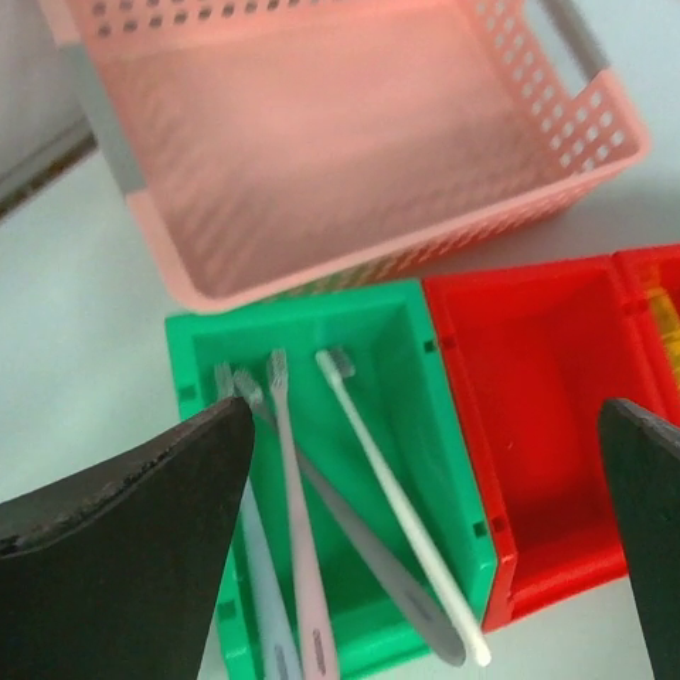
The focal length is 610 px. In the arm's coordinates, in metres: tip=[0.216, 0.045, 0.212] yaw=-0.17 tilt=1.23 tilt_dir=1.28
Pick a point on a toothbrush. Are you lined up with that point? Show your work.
Toothbrush: pixel (335, 364)
Going straight down, the gripper lands at: (319, 489)
Offset right in the image ≈ 0.007 m
Offset up in the image ≈ 0.070 m
Image right, in the arm's axes = (cos(yaw), sin(yaw)) = (cos(-0.17), sin(-0.17)) = (0.986, -0.169)
Image up, in the arm's axes = (-sin(yaw), cos(yaw)) = (0.169, 0.986)
Move = offset right · image right + offset up · image up = 0.007 · (0.986, -0.169) + 0.070 · (0.169, 0.986) = (0.019, 0.068) m
Target = tip + move = (0.216, 0.045) + (0.019, 0.068) = (0.235, 0.113) m
Length of the move = √(0.019² + 0.068²) = 0.071 m
Lined up (within 0.02 m)? 0.071 ≥ 0.02, so no
